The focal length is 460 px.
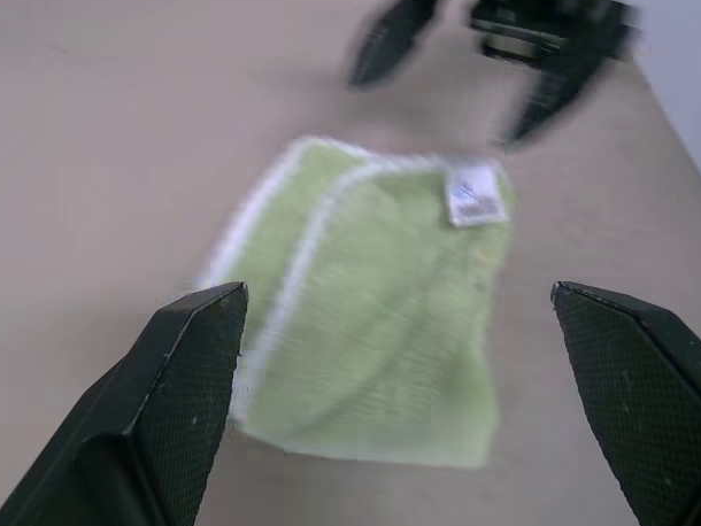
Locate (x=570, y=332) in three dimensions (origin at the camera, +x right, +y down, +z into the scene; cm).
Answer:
(4.7, 1.5, 9.6)

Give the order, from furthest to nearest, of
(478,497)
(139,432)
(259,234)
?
(259,234), (478,497), (139,432)

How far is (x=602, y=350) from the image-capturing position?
8.2 centimetres

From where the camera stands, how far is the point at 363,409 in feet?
0.611

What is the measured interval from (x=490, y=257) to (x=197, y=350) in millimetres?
191

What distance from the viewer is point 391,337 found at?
0.205 meters

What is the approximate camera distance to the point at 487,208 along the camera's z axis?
0.817 ft

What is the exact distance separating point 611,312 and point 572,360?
0.064ft

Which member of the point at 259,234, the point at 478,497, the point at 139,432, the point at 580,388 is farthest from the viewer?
the point at 259,234

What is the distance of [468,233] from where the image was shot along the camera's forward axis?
0.246 metres

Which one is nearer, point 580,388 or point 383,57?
point 580,388

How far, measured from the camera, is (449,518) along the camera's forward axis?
0.165m

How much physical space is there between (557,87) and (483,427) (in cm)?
13.7

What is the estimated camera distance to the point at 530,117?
0.538 ft

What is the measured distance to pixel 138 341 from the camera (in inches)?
2.78

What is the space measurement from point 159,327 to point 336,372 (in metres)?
0.128

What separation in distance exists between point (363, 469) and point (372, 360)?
44 mm

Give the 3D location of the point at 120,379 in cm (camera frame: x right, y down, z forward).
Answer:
(-3.2, 1.6, 6.3)

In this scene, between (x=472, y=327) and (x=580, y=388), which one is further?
(x=472, y=327)

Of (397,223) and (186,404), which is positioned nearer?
(186,404)

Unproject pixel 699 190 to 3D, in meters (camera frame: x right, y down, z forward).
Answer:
(0.222, -0.047, 0.281)

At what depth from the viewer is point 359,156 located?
0.273 meters

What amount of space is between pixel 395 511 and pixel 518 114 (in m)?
0.154
